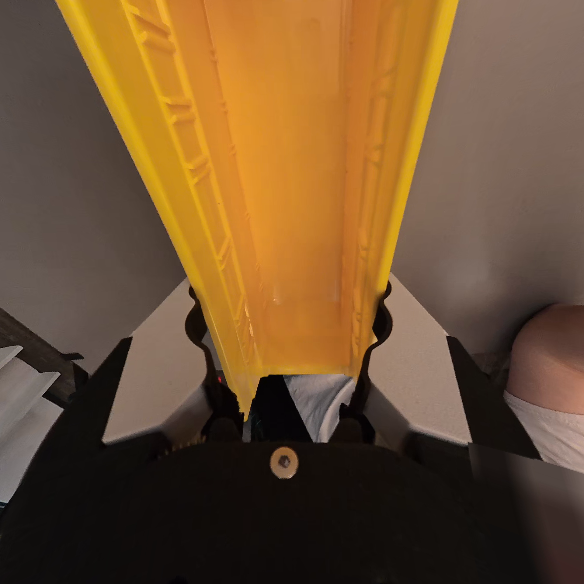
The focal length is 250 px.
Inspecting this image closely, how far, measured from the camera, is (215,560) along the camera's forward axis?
3.9 cm

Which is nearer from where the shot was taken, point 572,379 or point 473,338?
point 572,379

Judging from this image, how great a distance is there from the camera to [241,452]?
0.05 meters

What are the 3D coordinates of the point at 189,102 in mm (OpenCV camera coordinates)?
(-49, -91, 118)

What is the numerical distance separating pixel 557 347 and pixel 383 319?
39.2cm

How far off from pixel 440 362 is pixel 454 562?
0.156 feet

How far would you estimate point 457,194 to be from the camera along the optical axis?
0.27 meters

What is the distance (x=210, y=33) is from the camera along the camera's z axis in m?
0.14

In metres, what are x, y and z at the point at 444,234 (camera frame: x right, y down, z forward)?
(0.184, -0.070, 0.296)

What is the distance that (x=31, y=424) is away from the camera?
2084mm

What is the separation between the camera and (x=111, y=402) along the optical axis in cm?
6.6

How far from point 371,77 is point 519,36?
18.5cm

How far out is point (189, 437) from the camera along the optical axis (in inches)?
2.71

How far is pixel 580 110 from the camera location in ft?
0.70

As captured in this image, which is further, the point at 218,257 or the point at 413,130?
the point at 218,257

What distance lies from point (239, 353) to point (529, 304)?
423mm

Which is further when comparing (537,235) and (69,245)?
(69,245)

